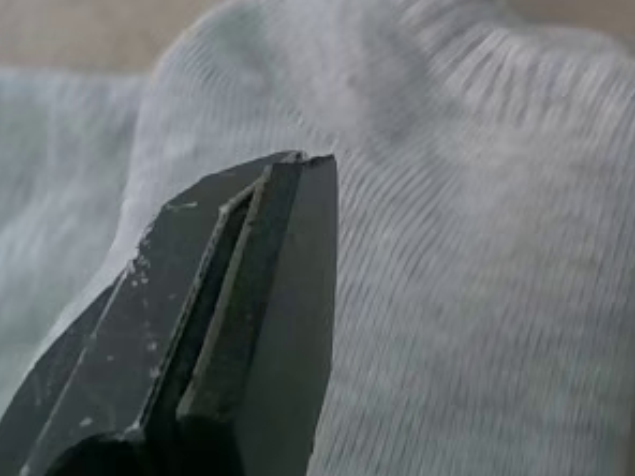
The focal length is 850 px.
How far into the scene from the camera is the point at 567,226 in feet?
0.425

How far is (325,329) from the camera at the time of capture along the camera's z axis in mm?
91

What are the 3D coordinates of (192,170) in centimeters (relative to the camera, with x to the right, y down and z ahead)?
(-1.9, -1.0, 13.2)

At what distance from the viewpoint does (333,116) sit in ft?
0.494

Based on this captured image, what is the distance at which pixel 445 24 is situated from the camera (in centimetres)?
15.9

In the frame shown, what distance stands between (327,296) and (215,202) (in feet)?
0.068

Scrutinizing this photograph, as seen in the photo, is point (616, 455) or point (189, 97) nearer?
point (616, 455)

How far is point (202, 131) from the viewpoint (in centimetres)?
14.4

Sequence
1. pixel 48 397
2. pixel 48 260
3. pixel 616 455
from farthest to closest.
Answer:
pixel 48 260 → pixel 616 455 → pixel 48 397

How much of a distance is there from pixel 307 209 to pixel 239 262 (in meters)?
0.017

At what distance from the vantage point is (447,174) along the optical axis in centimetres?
14.0

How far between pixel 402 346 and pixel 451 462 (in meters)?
0.018

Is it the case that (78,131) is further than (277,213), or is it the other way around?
(78,131)

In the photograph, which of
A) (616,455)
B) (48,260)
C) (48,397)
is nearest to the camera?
(48,397)

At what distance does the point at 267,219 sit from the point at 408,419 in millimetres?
53

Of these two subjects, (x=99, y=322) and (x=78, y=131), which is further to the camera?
(x=78, y=131)

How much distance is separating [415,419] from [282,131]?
56mm

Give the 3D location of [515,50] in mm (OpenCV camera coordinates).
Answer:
(37, -35, 152)

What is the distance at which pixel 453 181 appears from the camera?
139 mm

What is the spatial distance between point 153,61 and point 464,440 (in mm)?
98

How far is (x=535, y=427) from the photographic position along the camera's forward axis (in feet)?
0.376

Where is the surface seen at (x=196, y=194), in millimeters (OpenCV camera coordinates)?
(-11, -4, 80)

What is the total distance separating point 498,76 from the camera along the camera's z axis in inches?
5.89
